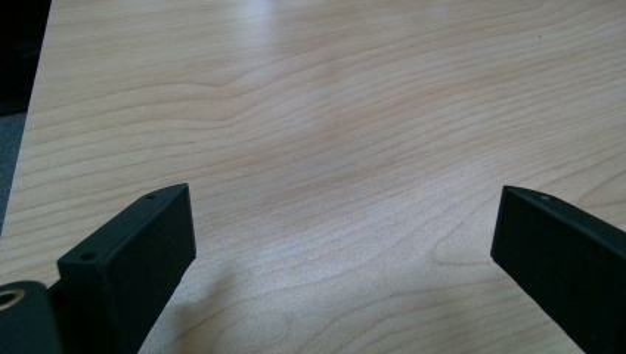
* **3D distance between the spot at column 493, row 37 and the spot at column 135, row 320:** 23 cm
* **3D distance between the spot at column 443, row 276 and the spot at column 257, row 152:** 9 cm
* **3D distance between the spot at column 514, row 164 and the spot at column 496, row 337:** 7 cm
